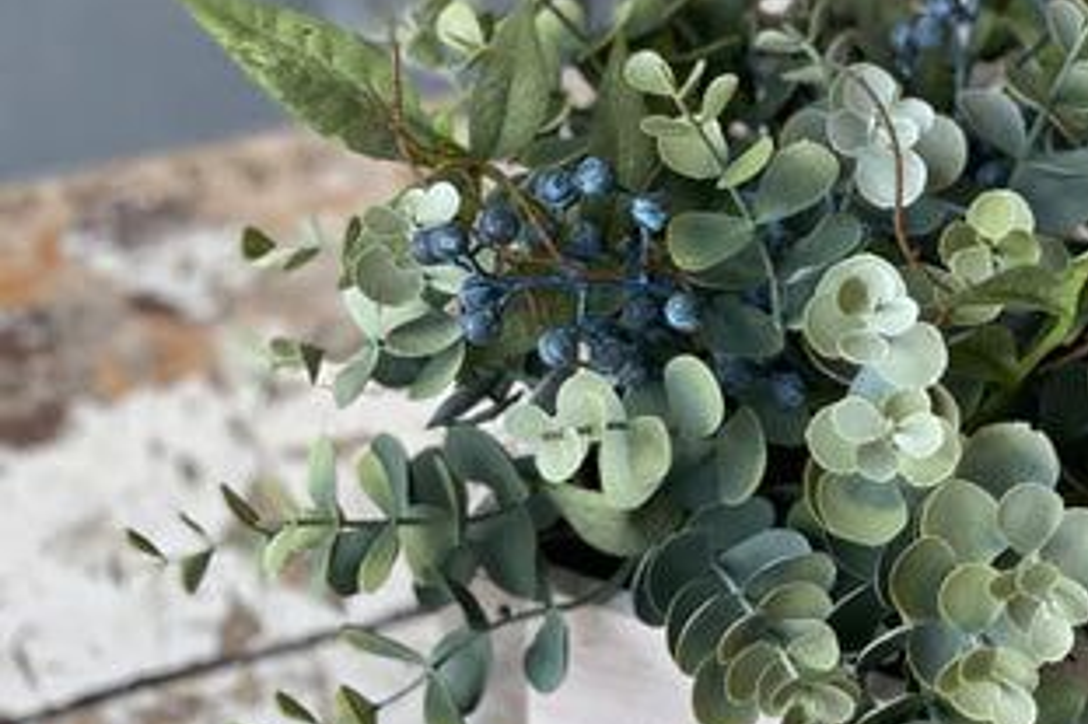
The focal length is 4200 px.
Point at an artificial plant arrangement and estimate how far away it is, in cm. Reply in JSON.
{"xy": [830, 341], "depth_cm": 82.0}
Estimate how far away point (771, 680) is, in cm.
83.4
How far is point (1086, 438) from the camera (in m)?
0.88
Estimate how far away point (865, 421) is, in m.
0.82
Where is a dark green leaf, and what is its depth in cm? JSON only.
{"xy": [306, 68], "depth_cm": 82.9}
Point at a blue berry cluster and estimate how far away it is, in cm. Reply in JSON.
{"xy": [568, 267], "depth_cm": 83.0}
